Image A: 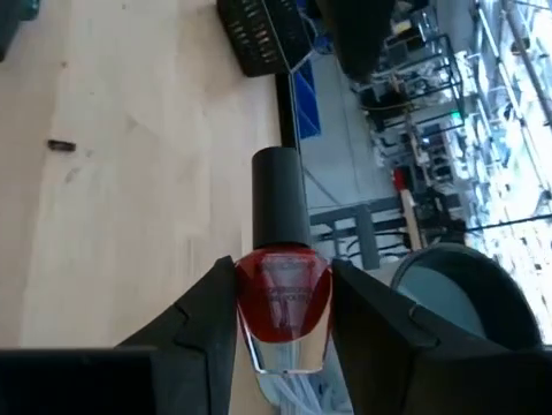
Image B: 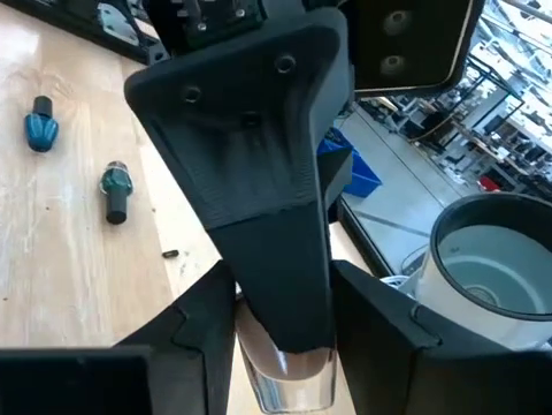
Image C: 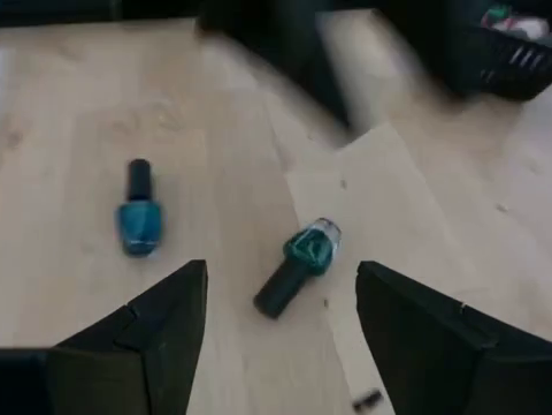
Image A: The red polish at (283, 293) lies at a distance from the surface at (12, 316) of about 12.5cm.
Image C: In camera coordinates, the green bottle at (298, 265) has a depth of 19.6cm.
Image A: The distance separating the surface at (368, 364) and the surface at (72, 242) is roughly 15.8cm.
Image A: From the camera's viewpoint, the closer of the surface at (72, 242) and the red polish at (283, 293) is the red polish at (283, 293).
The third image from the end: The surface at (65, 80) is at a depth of 19.4cm.
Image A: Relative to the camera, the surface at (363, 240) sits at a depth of 252.0cm.
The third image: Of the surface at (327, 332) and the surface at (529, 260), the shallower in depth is the surface at (327, 332).
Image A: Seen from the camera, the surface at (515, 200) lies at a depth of 408.8cm.
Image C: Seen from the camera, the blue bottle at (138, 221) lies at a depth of 19.9cm.
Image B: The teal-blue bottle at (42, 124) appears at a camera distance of 28.7cm.
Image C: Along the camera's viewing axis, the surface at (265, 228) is 22.3cm out.
